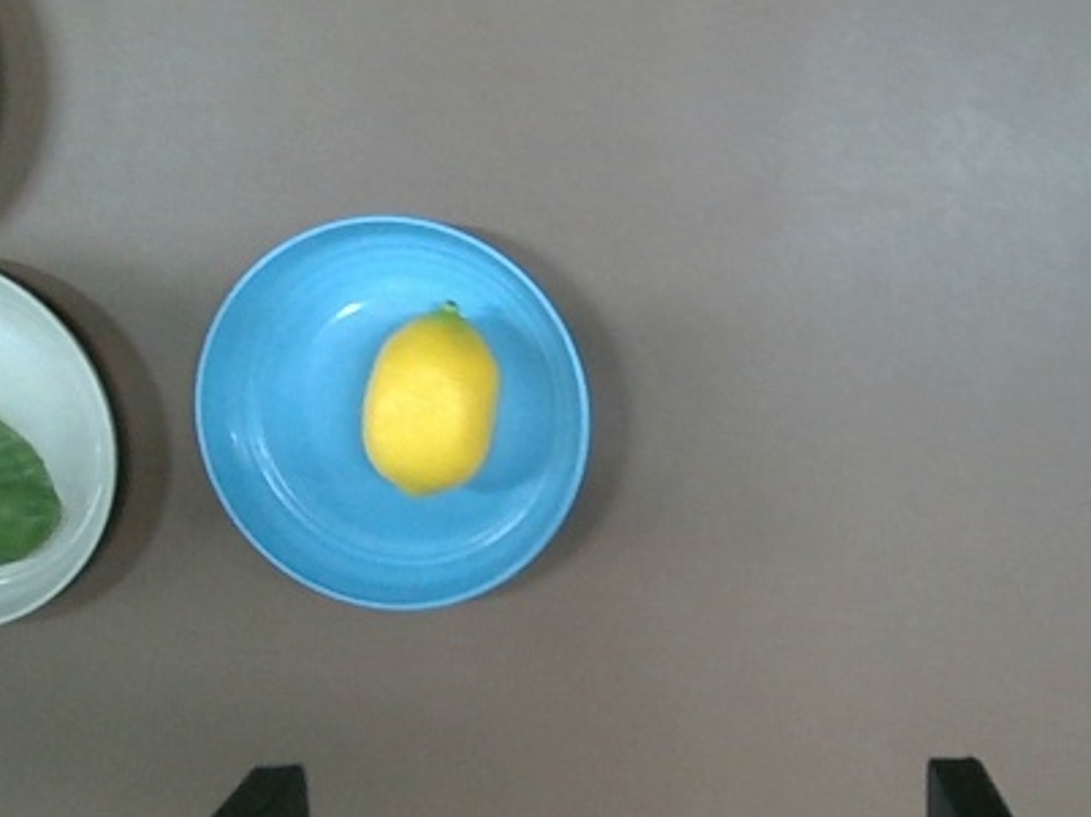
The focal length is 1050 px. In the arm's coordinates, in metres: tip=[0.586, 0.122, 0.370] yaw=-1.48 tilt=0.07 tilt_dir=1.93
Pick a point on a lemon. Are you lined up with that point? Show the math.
Lemon: pixel (432, 386)
Going straight down, the gripper lands at: (715, 409)
Error right in the image ≈ -0.126 m
Error up in the image ≈ 0.020 m
Image right, in the arm's axes = (cos(yaw), sin(yaw)) = (cos(-1.48), sin(-1.48)) = (0.091, -0.996)
Image up, in the arm's axes = (-sin(yaw), cos(yaw)) = (0.996, 0.091)
Move = error right × image right + error up × image up = -0.126 × (0.091, -0.996) + 0.020 × (0.996, 0.091) = (0.008, 0.127) m
New position = tip + move = (0.586, 0.122) + (0.008, 0.127) = (0.594, 0.249) m
Distance to move = √(0.008² + 0.127²) = 0.127 m
Lined up (within 0.02 m)? 0.127 ≥ 0.02, so no
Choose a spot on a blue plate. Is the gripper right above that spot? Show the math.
Blue plate: pixel (294, 340)
Going straight down, the gripper lands at: (715, 409)
Error right in the image ≈ -0.212 m
Error up in the image ≈ 0.038 m
Image right, in the arm's axes = (cos(yaw), sin(yaw)) = (cos(-1.48), sin(-1.48)) = (0.091, -0.996)
Image up, in the arm's axes = (-sin(yaw), cos(yaw)) = (0.996, 0.091)
Move = error right × image right + error up × image up = -0.212 × (0.091, -0.996) + 0.038 × (0.996, 0.091) = (0.019, 0.215) m
New position = tip + move = (0.586, 0.122) + (0.019, 0.215) = (0.605, 0.337) m
Distance to move = √(0.019² + 0.215²) = 0.216 m
Lined up (within 0.02 m)? 0.216 ≥ 0.02, so no
